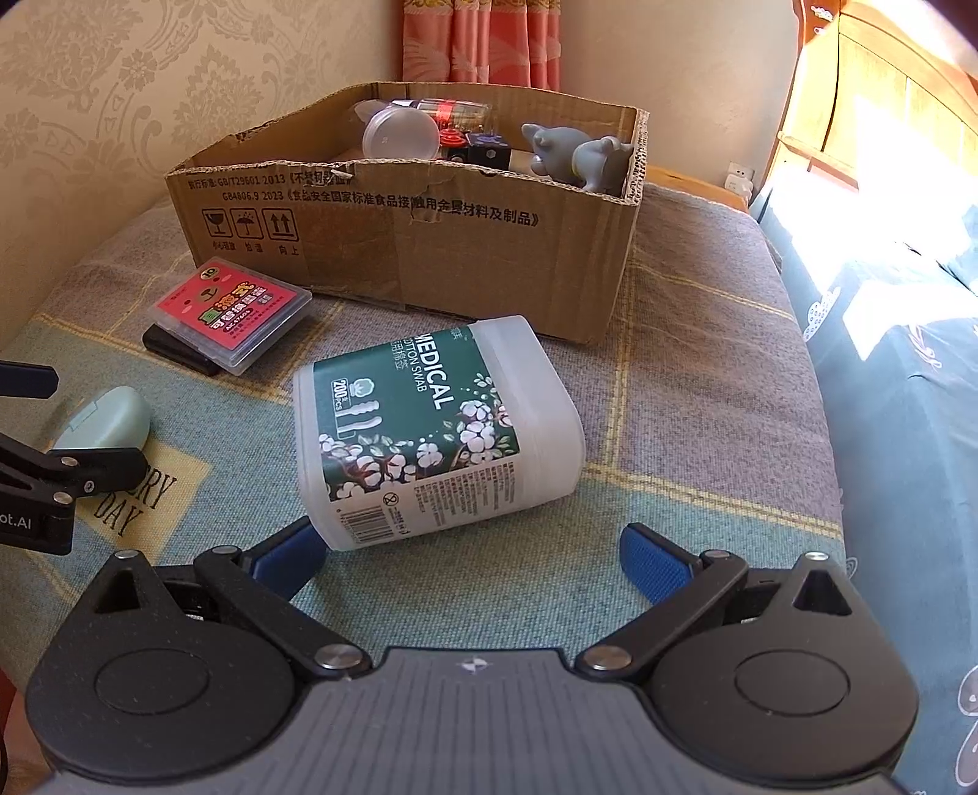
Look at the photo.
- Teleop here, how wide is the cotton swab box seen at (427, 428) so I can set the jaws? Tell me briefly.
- About 3.2 inches.
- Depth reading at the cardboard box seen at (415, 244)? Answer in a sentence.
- I'd estimate 7.4 inches.
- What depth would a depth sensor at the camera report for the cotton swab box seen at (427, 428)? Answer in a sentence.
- I'd estimate 5.1 inches.
